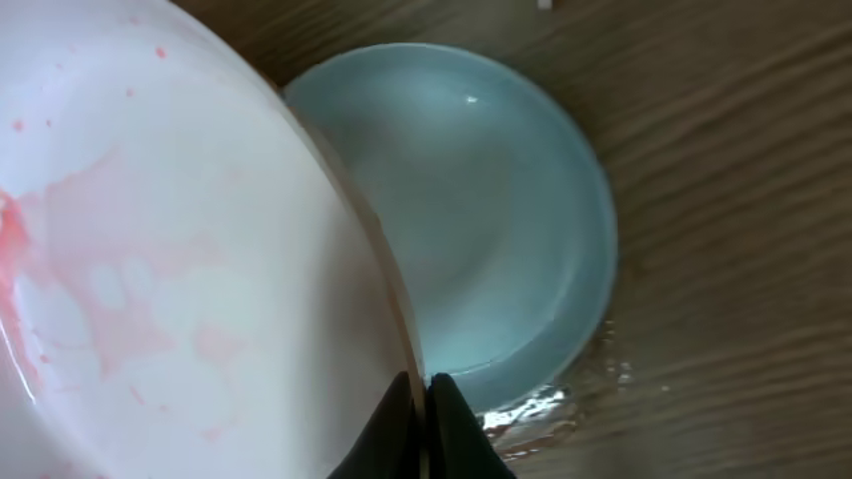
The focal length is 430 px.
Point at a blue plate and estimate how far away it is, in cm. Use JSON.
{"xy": [493, 228], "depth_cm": 21.5}
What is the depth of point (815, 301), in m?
0.200
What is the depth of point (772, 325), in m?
0.207
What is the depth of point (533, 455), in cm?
25.0
